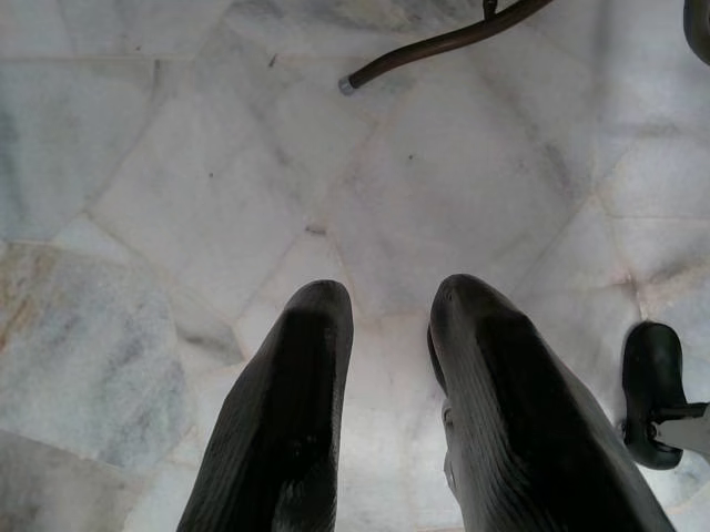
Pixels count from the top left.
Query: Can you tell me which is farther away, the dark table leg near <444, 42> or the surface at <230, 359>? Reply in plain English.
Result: Checking the dark table leg near <444, 42> against the surface at <230, 359>, the farther from the camera turns out to be the surface at <230, 359>.
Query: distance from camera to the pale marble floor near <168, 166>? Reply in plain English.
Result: The z-distance from the camera to the pale marble floor near <168, 166> is 29.1 inches.
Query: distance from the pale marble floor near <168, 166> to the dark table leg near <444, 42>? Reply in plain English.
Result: Taking depth into account, the pale marble floor near <168, 166> and the dark table leg near <444, 42> are 18.5 inches apart.
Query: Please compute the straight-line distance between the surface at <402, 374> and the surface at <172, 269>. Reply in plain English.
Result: Taking depth into account, the surface at <402, 374> and the surface at <172, 269> are 15.8 inches apart.
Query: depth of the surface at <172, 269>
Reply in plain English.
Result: From the viewpoint of this photo, the surface at <172, 269> is 28.7 inches away.
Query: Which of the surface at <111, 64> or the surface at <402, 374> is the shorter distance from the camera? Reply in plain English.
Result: When the surface at <111, 64> and the surface at <402, 374> are compared by distance to the camera, the closer is the surface at <402, 374>.
